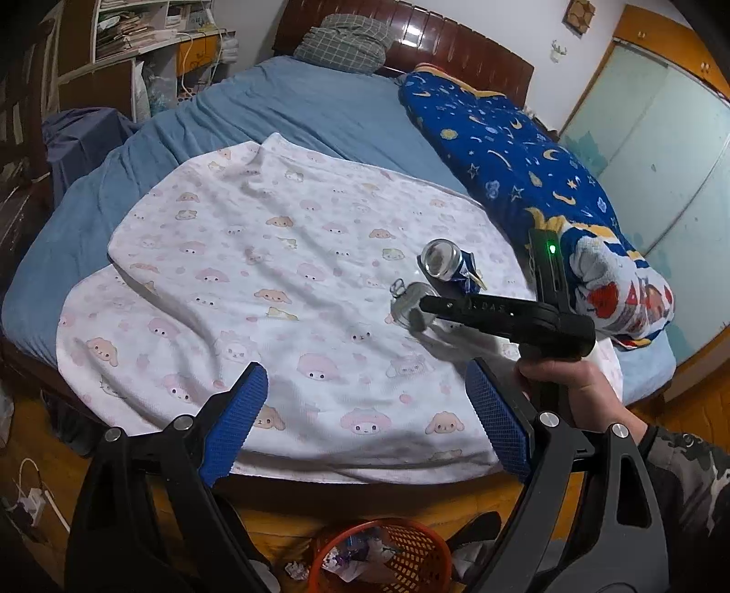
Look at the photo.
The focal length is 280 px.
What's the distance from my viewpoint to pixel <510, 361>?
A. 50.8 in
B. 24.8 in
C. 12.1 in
C
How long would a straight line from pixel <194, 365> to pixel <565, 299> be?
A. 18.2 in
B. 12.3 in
B
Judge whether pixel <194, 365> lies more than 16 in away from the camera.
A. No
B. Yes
A
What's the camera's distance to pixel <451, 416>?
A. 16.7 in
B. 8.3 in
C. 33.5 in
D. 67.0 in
B
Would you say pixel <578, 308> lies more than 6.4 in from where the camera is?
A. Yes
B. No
A
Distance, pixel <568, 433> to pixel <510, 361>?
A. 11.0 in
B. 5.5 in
A
